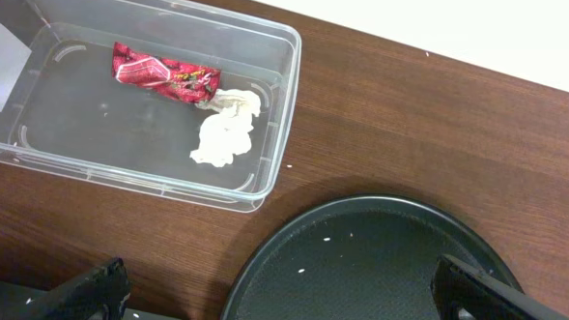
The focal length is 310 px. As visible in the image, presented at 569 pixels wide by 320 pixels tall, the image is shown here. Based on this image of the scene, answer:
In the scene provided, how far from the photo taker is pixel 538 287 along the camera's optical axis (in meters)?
0.388

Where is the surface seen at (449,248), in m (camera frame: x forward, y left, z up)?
(0.384, -0.204, -0.110)

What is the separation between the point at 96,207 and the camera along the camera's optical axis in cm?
35.1

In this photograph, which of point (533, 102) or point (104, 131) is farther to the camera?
point (533, 102)

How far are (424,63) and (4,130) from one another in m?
0.554

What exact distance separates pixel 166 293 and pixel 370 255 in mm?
233

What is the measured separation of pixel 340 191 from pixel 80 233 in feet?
0.989

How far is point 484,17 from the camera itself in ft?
1.311

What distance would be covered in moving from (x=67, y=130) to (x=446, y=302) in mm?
424

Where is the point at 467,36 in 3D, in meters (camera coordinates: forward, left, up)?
(0.434, -0.254, 0.172)

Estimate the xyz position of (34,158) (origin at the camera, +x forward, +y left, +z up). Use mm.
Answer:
(352, 285, 2)

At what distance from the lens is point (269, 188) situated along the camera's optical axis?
36.2 centimetres

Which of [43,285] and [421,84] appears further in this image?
[421,84]

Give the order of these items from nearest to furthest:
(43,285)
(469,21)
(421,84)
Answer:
(43,285) → (469,21) → (421,84)

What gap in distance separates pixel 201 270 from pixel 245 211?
81 mm

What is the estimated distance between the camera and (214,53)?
15.86 inches

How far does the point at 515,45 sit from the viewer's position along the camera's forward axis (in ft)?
1.410

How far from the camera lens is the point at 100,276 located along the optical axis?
3.21 inches

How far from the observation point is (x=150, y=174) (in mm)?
351

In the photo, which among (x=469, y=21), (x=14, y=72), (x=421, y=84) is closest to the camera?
(x=14, y=72)

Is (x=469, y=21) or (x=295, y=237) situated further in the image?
(x=469, y=21)

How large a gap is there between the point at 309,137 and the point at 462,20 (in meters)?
0.254

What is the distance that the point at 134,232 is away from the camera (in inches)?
13.70
